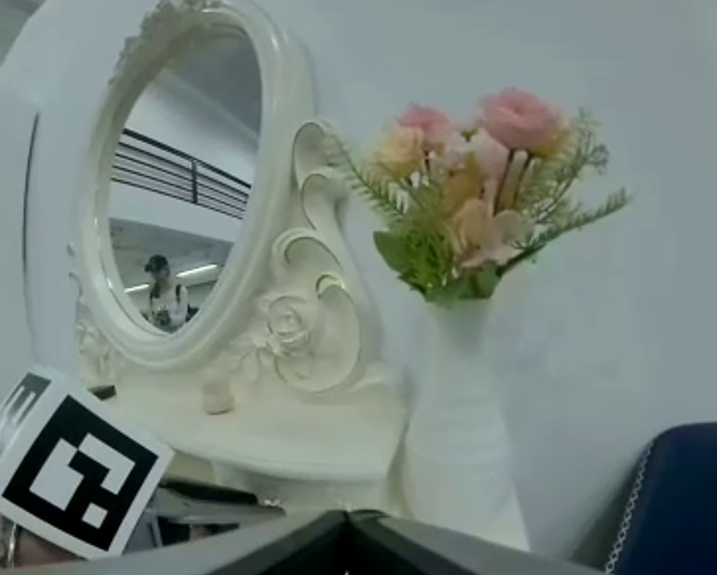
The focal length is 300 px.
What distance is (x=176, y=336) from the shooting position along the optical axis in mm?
389

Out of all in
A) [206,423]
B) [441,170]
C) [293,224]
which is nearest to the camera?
[441,170]

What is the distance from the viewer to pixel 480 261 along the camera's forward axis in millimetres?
160

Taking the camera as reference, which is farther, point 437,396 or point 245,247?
point 245,247

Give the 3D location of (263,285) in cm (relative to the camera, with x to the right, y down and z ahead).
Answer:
(-11.4, -0.5, 35.2)

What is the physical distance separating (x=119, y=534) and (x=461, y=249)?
8.69 inches

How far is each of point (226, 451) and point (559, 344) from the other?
1.127 ft

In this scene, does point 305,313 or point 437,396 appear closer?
point 437,396

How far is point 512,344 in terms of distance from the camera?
0.29 metres

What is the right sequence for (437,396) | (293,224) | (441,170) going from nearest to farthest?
(441,170) → (437,396) → (293,224)

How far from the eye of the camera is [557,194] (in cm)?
19.3

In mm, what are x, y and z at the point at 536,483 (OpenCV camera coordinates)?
(216, 219, 271)

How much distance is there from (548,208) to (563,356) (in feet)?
0.58

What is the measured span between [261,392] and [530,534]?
0.40 meters

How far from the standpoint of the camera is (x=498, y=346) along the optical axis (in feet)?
0.97

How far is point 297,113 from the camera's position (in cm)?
34.2

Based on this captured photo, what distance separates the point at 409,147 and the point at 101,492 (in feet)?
0.79

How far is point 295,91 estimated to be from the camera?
0.34m

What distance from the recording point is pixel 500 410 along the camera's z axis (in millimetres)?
210

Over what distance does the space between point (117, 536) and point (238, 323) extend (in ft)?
0.97

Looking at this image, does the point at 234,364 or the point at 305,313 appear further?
the point at 234,364

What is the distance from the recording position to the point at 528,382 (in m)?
0.29

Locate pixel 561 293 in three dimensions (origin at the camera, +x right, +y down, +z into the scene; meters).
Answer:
(0.212, -0.002, 0.283)
